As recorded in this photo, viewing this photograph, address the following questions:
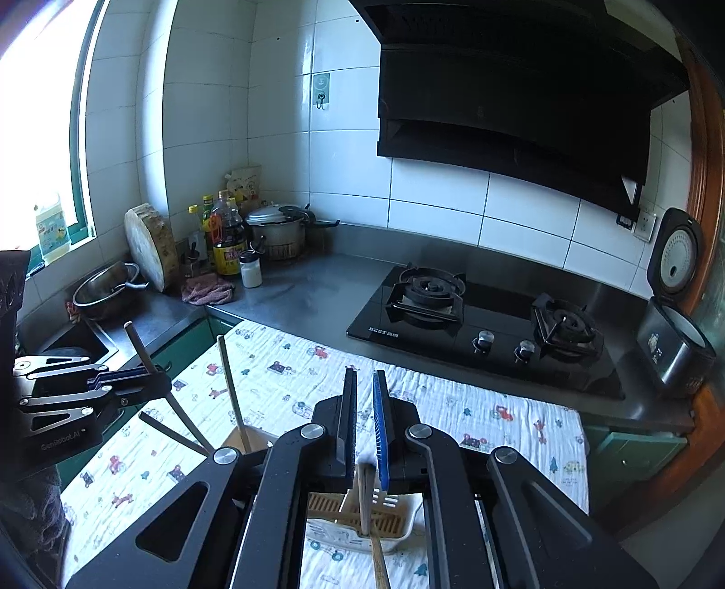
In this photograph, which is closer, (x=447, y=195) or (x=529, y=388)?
(x=529, y=388)

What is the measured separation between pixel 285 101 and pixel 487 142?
0.766 meters

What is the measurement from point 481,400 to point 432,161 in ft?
2.235

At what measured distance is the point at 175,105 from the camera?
0.600 metres

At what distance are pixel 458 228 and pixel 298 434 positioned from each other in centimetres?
92.7

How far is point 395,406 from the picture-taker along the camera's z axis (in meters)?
0.097

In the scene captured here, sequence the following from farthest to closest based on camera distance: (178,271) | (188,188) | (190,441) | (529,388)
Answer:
(188,188) → (178,271) → (529,388) → (190,441)

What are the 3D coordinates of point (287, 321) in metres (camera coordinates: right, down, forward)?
(-0.184, 0.032, 0.677)

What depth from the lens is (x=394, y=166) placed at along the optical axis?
0.855 metres

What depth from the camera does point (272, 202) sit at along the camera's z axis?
1.101m

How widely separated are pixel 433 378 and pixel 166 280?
0.793 meters

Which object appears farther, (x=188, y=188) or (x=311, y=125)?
(x=311, y=125)

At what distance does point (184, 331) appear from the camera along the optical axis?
68.3 centimetres

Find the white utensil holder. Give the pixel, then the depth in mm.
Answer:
(399, 528), 192 mm

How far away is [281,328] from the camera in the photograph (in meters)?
0.657

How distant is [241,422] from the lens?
24.3cm

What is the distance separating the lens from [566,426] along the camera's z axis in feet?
1.269

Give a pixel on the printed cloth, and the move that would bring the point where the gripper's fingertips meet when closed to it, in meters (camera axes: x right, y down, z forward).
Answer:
(499, 430), offset (0.232, 0.170, 0.270)

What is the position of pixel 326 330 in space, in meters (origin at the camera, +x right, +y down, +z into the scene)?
(-0.081, 0.051, 0.655)
